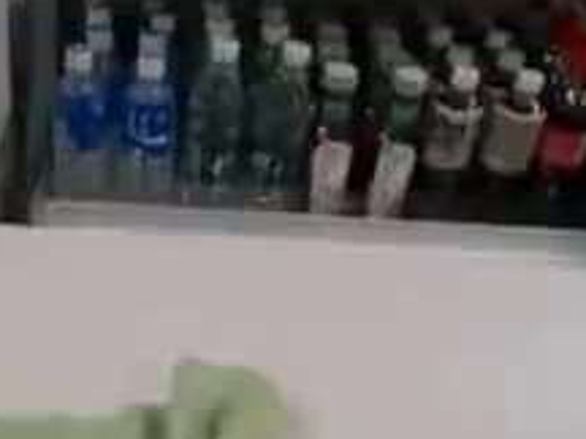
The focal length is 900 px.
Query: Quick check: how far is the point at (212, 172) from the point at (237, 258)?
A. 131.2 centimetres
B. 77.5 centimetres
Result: B. 77.5 centimetres
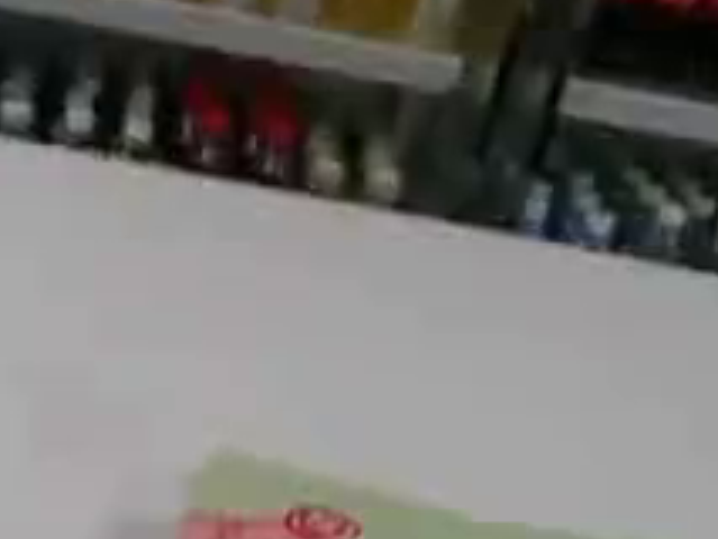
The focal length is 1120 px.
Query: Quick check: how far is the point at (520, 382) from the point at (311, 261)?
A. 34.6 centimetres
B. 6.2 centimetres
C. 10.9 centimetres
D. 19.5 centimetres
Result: C. 10.9 centimetres
